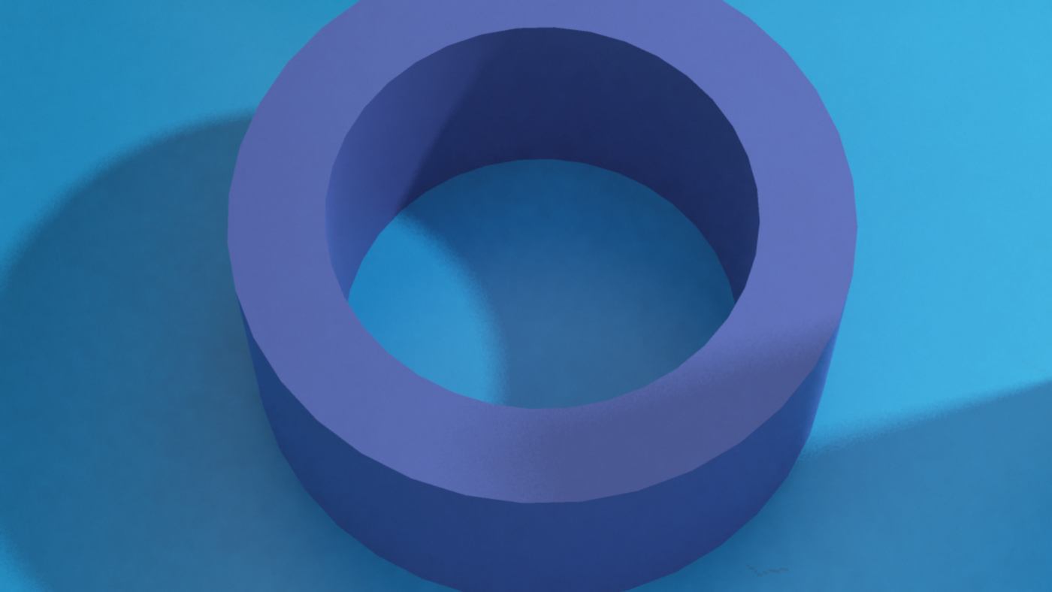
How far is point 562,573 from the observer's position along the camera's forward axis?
0.436 metres

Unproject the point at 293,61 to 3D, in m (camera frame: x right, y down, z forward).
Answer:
(-0.042, -0.042, 0.444)

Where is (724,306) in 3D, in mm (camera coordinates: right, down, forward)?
(38, 2, 475)

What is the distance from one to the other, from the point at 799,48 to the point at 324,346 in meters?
0.136

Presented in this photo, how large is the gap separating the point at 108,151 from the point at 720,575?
0.489ft

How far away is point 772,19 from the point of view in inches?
19.88

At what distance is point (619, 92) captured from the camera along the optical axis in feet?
1.515

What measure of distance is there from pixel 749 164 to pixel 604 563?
0.075 m

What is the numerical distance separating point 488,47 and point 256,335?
0.072 meters

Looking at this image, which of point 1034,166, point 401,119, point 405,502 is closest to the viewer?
point 405,502

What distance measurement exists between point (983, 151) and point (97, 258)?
0.177m

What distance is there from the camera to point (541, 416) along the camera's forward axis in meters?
0.413

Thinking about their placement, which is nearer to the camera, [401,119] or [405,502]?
[405,502]

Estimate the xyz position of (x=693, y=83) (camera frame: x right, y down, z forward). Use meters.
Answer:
(0.030, -0.038, 0.442)

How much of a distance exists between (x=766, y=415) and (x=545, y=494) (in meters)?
0.040

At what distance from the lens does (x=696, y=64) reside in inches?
17.47

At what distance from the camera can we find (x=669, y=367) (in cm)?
47.0

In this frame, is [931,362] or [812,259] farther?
[931,362]

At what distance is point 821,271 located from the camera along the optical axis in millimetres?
425

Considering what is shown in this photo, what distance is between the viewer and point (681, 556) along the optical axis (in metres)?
0.445

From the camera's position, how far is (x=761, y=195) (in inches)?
16.99

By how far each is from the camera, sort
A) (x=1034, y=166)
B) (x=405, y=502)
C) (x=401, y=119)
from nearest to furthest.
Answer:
(x=405, y=502)
(x=401, y=119)
(x=1034, y=166)

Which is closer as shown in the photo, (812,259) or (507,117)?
(812,259)
